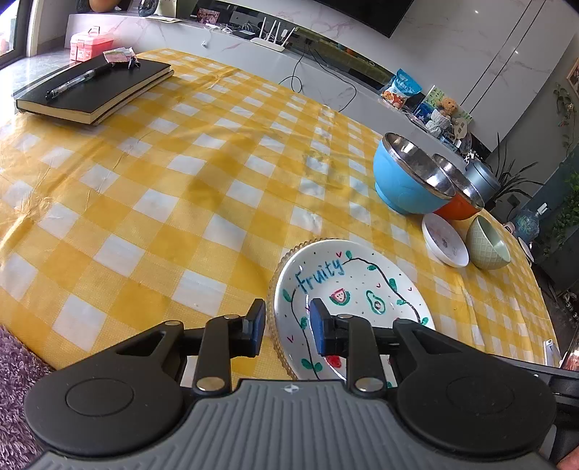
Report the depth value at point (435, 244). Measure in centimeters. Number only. 29.5
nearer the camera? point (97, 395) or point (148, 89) point (97, 395)
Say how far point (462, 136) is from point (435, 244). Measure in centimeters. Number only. 166.0
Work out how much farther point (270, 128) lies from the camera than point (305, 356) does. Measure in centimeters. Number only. 18.6
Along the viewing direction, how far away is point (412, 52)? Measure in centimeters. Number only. 120.3
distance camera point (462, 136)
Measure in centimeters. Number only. 144.0
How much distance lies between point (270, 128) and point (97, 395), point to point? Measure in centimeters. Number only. 33.9
